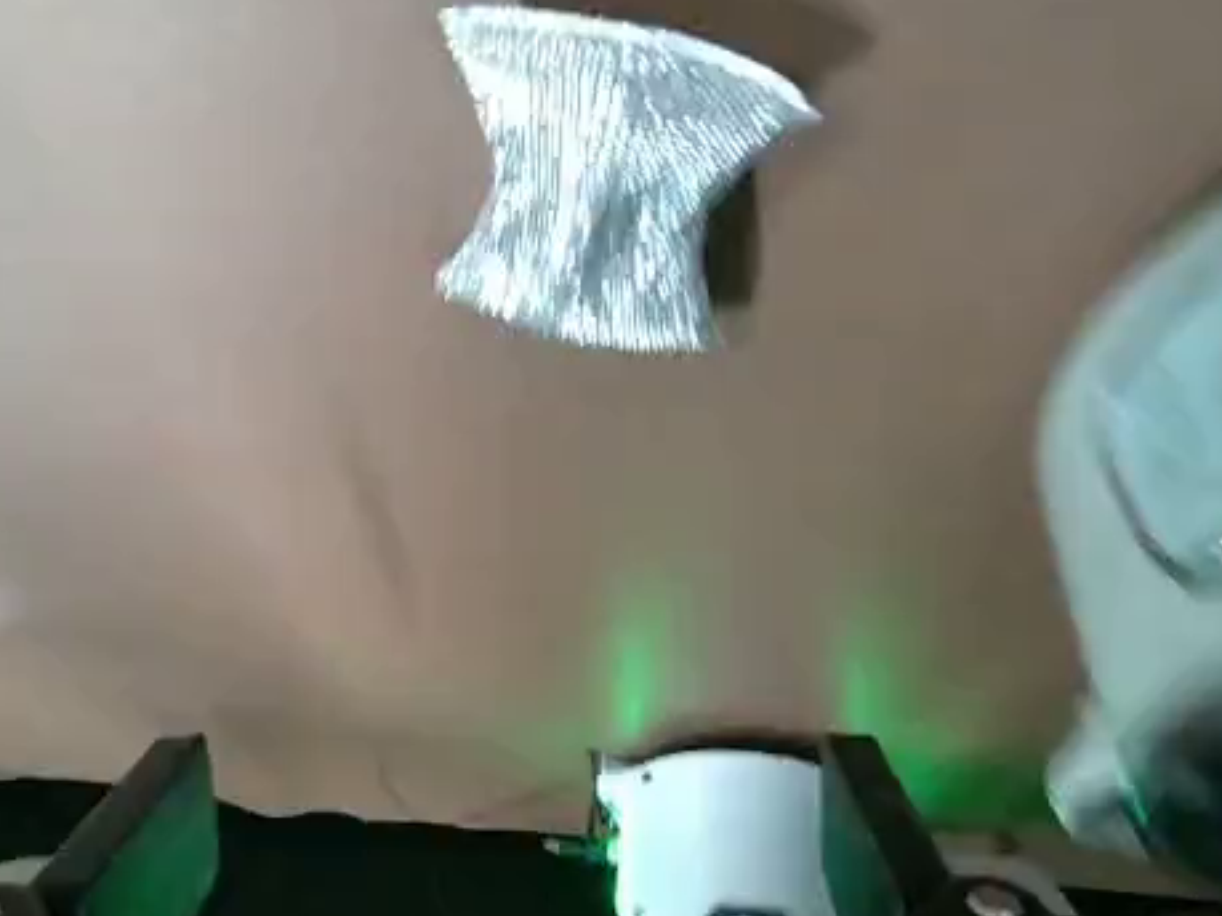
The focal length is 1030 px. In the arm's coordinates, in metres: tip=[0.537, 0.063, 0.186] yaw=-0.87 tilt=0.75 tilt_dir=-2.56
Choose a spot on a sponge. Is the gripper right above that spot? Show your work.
Sponge: pixel (608, 185)
Spot straight below the gripper: (619, 124)
Gap right in the picture ≈ -0.003 m
Gap up in the picture ≈ -0.020 m
Picture right, in the arm's axes = (cos(yaw), sin(yaw)) = (cos(-0.87), sin(-0.87)) = (0.645, -0.764)
Picture up, in the arm's axes = (-sin(yaw), cos(yaw)) = (0.764, 0.645)
Move = gap right * picture right + gap up * picture up = -0.003 * (0.645, -0.764) + (-0.020) * (0.764, 0.645) = (-0.017, -0.011) m
New position = tip + move = (0.537, 0.063) + (-0.017, -0.011) = (0.520, 0.052) m
Length of the move = sqrt((-0.017)^2 + (-0.011)^2) = 0.02025 m
Lined up (within 0.02 m)? 0.02025 >= 0.02, so no
